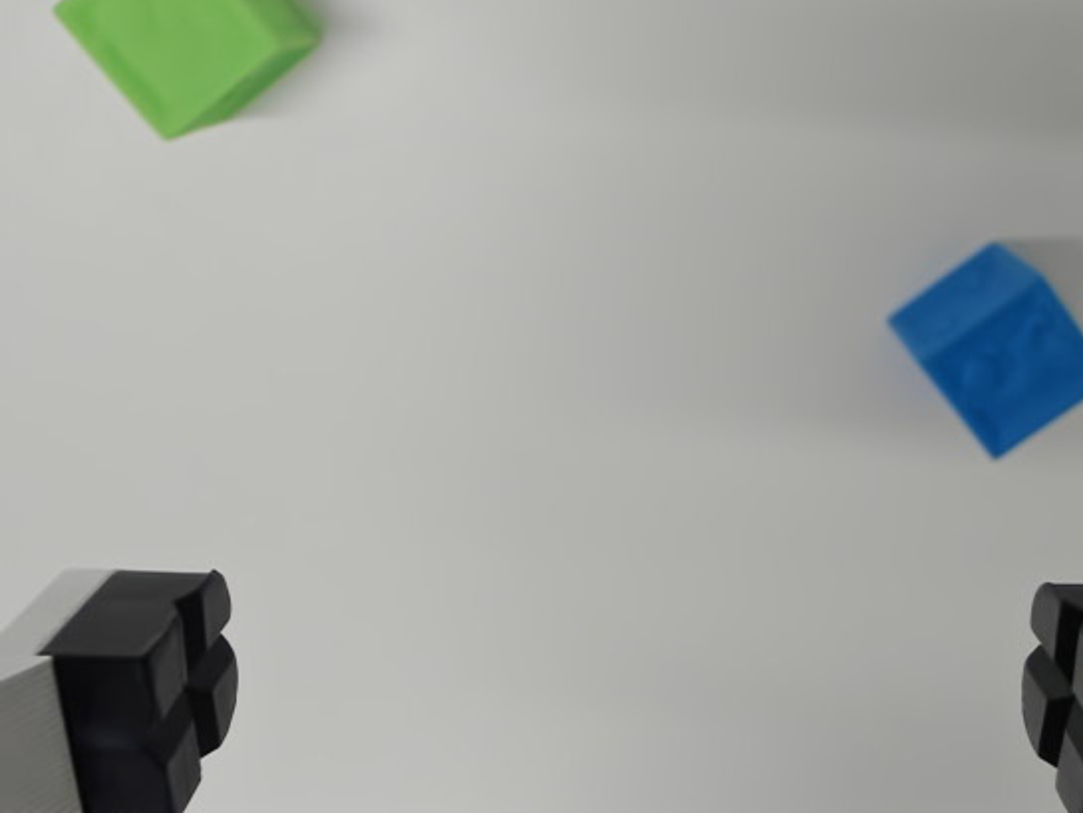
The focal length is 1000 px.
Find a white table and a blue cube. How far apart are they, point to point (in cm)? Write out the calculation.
White table: pixel (597, 356), depth ≈ 42.7 cm
Blue cube: pixel (998, 350), depth ≈ 37.8 cm
Difference across the image ≈ 15.3 cm
Depth difference = 42.7 - 37.8 = 4.9 cm
Straight-line distance = √(difference across the image² + depth difference²) = √(15.3² + 4.9²) = 16.1 cm
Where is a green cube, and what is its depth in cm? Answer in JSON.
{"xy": [183, 18], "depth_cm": 33.9}
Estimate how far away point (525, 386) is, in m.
0.431
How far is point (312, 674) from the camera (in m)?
0.475
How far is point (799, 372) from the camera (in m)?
0.431
